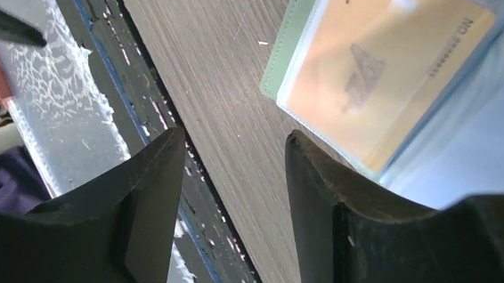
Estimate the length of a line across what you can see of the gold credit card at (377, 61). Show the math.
Real span ~ 5.3 cm
Endpoints: (316, 30), (439, 94)
Span in the image = sqrt((439 - 316)**2 + (94 - 30)**2) = 139 px
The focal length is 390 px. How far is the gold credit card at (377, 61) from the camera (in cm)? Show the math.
Depth = focal length * real span / span in the image = 390 * 5.3 / 139 = 14.9 cm
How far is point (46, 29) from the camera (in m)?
0.432
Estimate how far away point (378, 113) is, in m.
0.160
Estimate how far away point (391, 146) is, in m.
0.162
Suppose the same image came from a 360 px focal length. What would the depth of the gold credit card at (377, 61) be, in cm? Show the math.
Depth = focal length * real span / span in the image = 360 * 5.3 / 139 = 13.7 cm
